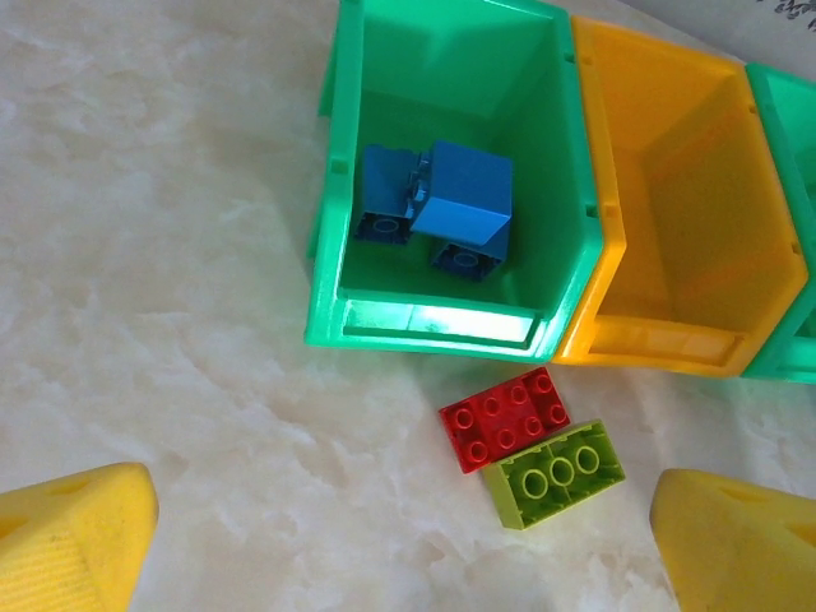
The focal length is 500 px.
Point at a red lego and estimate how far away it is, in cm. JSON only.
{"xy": [506, 418], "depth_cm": 24.3}
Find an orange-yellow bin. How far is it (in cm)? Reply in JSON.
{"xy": [663, 344], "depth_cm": 25.7}
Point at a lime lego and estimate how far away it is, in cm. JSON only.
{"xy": [555, 472], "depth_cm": 24.7}
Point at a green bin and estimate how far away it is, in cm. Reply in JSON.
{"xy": [434, 327], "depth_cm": 22.6}
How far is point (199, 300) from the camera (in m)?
0.24
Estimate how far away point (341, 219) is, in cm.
18.8
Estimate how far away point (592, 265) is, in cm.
21.9
